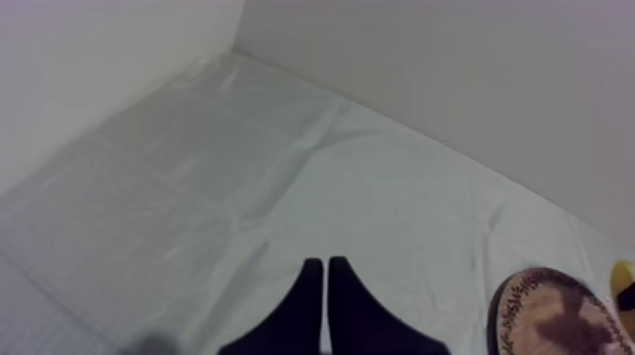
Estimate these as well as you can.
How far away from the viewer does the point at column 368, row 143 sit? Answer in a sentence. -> The distance between the lens and the point at column 368, row 143 is 57.2 cm.
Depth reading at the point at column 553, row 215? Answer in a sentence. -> Measured from the camera, the point at column 553, row 215 is 60.6 cm away.
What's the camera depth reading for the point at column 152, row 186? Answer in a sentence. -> Measured from the camera, the point at column 152, row 186 is 37.9 cm away.
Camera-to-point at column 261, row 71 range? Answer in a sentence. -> The camera sees the point at column 261, row 71 at a depth of 65.1 cm.
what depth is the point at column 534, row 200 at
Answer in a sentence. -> In camera coordinates, the point at column 534, row 200 has a depth of 62.2 cm.
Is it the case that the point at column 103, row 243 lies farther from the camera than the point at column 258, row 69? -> nope
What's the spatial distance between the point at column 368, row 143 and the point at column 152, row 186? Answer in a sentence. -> In the real scene, the point at column 368, row 143 and the point at column 152, row 186 are separated by 33.3 cm, point to point.
